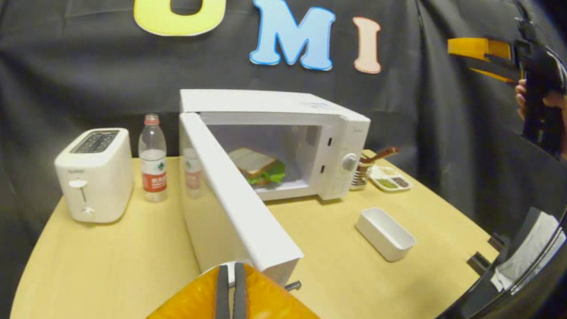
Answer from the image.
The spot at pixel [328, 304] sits 349 mm from the camera.
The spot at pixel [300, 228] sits 546 mm from the camera.
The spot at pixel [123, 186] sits 462 mm from the camera.
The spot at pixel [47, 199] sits 564 mm from the camera.
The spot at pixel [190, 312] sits 81 mm from the camera.
